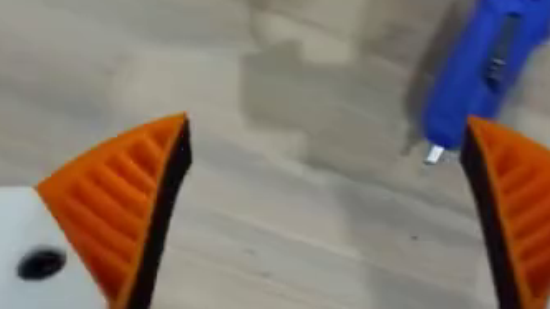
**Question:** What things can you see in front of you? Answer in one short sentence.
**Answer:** I can see a blue handheld tool with a metal tip on a pale wood-look surface, between my two gripper fingers.

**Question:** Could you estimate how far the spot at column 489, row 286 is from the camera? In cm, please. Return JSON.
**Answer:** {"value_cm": 44.8}

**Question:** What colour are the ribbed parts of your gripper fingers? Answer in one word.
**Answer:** Orange

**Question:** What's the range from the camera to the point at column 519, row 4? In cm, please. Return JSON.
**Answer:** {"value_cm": 34.7}

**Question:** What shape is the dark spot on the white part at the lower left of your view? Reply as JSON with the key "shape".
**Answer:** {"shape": "oval"}

